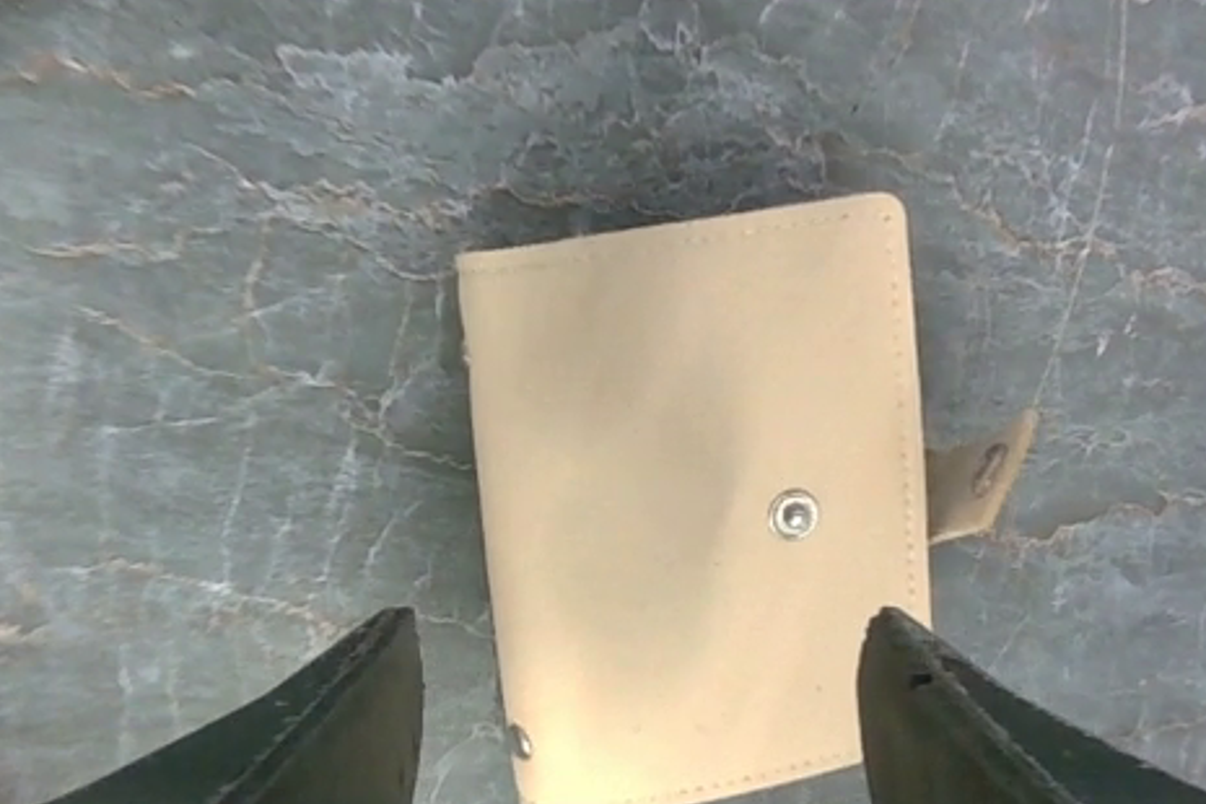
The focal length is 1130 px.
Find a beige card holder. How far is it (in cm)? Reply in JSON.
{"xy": [709, 468], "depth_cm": 19.2}
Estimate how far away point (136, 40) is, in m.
0.17
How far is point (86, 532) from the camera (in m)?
0.19
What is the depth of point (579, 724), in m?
0.20
